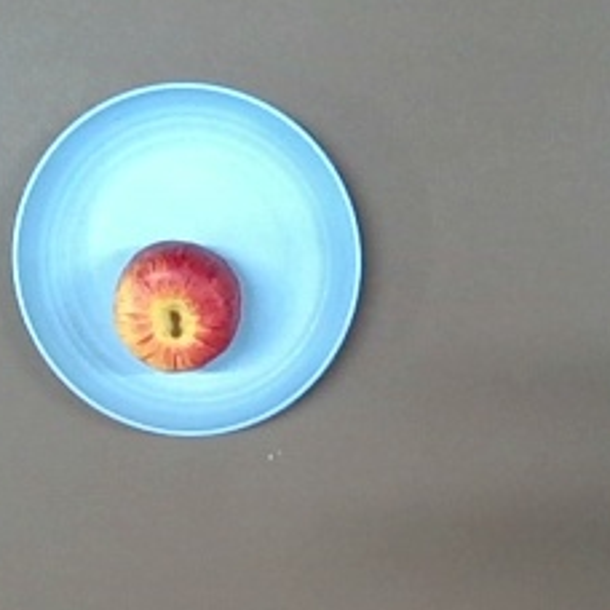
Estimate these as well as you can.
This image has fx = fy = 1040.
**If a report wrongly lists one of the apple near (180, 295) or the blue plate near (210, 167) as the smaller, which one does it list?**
The blue plate

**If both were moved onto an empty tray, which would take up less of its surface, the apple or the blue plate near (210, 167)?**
The apple

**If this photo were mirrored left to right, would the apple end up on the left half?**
No

